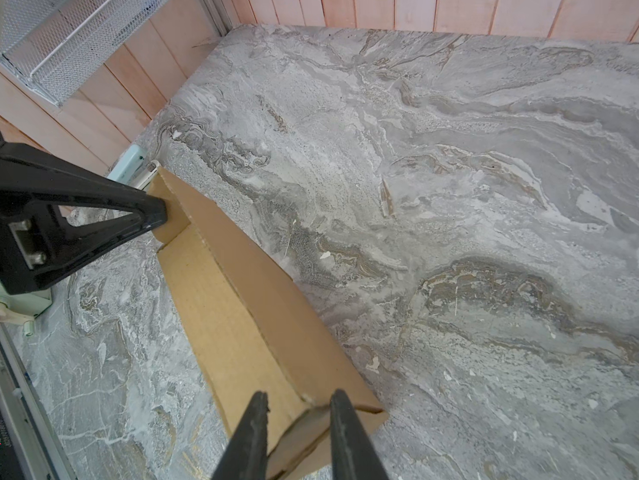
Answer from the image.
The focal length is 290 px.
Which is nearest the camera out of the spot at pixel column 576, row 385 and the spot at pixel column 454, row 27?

The spot at pixel column 576, row 385

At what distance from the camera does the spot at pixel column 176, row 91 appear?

Around 609 mm

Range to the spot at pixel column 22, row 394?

Around 361 mm

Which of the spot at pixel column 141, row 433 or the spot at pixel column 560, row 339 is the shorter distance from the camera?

The spot at pixel column 560, row 339

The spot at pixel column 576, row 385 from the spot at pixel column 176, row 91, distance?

Around 747 mm

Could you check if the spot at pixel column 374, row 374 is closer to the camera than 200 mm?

No

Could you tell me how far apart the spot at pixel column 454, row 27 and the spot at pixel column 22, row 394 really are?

Around 784 mm

